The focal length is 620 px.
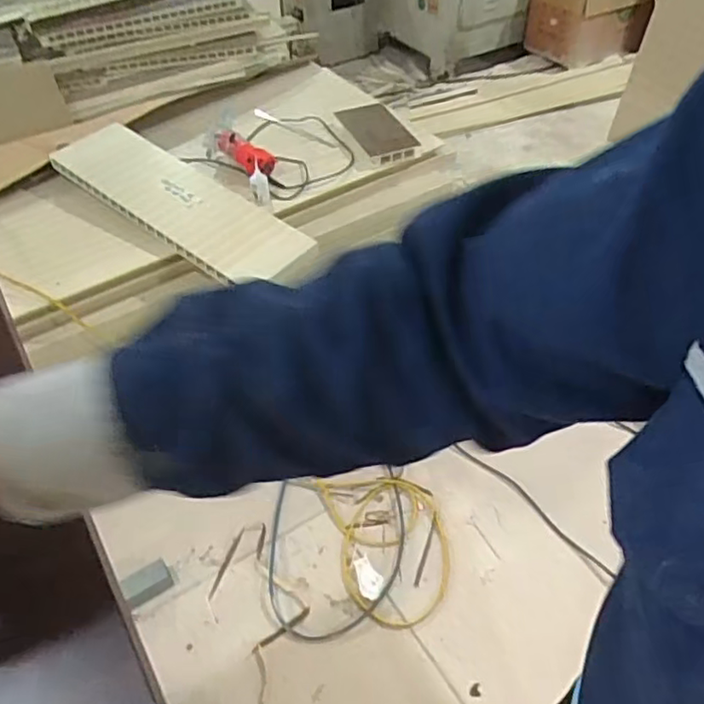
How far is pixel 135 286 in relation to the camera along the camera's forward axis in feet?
4.760

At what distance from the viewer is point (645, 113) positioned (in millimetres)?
2055

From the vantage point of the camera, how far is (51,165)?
164.5 centimetres

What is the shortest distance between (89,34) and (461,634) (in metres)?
2.205

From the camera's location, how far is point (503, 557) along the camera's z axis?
4.467ft

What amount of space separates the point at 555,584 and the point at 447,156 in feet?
4.055

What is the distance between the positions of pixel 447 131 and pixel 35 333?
6.112 ft

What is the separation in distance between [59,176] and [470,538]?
1.390 m

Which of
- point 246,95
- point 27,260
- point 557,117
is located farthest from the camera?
point 557,117

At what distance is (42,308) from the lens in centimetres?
138.9

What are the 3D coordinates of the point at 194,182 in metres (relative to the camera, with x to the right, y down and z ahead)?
(-0.404, -0.435, 1.590)

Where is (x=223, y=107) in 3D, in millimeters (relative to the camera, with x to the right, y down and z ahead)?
(-410, -781, 1978)

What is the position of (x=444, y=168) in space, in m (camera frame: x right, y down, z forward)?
(0.282, -0.559, 1.883)

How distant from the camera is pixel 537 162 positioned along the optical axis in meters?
2.358

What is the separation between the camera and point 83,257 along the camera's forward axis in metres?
1.540

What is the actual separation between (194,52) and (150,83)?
0.674ft

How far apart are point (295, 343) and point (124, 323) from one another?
1273mm

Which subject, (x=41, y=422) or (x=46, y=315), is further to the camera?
(x=46, y=315)

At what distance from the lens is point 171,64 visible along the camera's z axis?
227.6 centimetres

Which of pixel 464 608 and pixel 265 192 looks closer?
pixel 464 608

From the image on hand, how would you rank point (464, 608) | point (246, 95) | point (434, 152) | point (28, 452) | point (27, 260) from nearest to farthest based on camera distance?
point (28, 452) < point (464, 608) < point (27, 260) < point (434, 152) < point (246, 95)

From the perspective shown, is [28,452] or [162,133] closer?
[28,452]

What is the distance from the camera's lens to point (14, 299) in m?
1.358
